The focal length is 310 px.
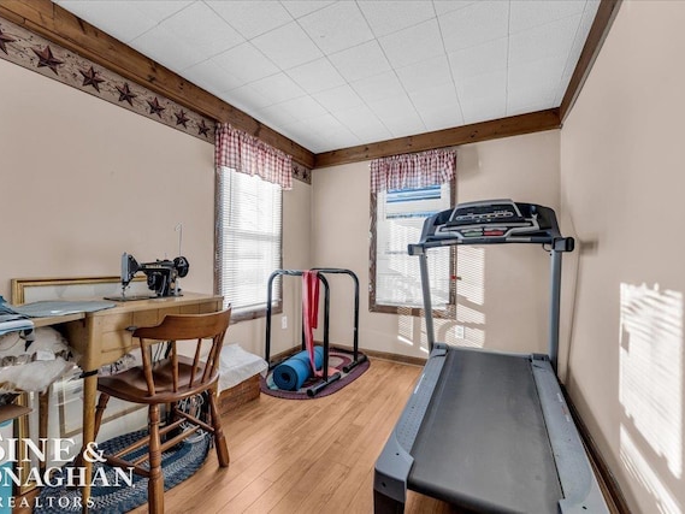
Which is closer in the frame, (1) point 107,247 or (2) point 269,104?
(1) point 107,247

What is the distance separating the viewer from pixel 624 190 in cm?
152

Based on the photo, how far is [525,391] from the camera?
2.04 metres

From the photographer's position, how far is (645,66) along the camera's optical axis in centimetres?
131

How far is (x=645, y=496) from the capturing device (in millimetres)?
1229

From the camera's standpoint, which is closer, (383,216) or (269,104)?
(269,104)

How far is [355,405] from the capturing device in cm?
247

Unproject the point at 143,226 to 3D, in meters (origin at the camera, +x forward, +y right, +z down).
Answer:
(2.06, -1.36, -0.21)

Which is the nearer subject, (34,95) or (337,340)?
(34,95)

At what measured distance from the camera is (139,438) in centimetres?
192

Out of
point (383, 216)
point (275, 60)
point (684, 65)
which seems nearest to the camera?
point (684, 65)

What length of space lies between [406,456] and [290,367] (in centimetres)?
150

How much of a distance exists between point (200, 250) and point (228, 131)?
3.46 ft

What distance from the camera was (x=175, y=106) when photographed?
7.50ft

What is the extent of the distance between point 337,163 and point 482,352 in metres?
2.60

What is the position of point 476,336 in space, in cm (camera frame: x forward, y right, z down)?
(316, 133, 80)

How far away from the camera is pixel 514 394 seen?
2005mm

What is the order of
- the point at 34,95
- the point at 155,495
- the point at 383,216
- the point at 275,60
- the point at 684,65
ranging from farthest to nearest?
the point at 383,216, the point at 275,60, the point at 34,95, the point at 155,495, the point at 684,65

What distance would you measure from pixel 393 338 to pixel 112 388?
8.88 ft

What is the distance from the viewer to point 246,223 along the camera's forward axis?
2995 millimetres

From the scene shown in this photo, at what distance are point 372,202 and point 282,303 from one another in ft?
5.14

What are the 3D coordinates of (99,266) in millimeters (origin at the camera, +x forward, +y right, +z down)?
(1813, -1476, 59)

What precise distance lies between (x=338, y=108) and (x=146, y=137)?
159 cm
